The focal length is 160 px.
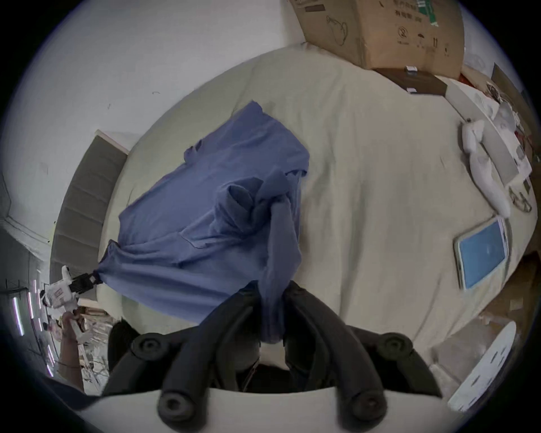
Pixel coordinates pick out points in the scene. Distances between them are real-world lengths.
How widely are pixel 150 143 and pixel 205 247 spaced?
745 millimetres

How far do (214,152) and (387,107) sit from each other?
1.215 ft

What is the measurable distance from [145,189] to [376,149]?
602mm

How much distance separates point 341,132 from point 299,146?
0.249 ft

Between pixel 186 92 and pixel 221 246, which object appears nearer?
pixel 221 246

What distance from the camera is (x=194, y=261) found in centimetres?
24.0

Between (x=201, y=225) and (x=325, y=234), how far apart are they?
19.8 centimetres

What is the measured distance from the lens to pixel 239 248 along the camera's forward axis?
0.218 meters

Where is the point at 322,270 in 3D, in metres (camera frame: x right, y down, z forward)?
(0.059, 0.061, 0.169)

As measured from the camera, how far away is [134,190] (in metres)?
0.473

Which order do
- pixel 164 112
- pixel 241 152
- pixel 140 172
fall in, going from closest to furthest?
pixel 241 152, pixel 140 172, pixel 164 112

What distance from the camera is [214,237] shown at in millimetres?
235

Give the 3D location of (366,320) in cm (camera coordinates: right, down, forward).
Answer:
(10.7, 11.5, 13.2)

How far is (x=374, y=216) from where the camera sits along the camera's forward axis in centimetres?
16.6

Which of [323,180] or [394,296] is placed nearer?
[394,296]

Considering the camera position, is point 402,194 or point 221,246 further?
point 221,246

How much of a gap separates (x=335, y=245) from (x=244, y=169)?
0.190m

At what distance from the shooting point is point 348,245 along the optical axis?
0.167m

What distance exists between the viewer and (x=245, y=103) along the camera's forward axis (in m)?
0.354

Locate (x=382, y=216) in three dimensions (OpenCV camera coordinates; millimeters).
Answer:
(135, -1, 162)

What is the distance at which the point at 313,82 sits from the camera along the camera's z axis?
0.975 ft

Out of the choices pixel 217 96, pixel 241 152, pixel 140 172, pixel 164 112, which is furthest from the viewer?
pixel 164 112

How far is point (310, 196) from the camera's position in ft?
0.667
